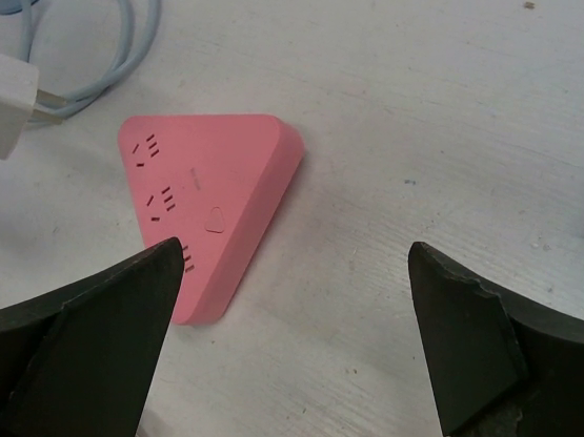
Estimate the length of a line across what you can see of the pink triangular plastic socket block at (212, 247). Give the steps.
Actual size ≈ 12.6 cm
Edge pixels: (211, 116), (213, 321)
Apparent size = √((213 - 211)² + (321 - 116)²) = 205 px
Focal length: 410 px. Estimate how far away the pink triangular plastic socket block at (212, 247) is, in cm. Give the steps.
Depth = focal length · actual size / apparent size = 410 · 12.6 / 205 = 25.2 cm
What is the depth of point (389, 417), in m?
0.222
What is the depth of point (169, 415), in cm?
25.5
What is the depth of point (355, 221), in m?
0.257
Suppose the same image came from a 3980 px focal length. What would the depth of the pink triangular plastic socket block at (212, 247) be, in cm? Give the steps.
Depth = focal length · actual size / apparent size = 3980 · 12.6 / 205 = 244.6 cm
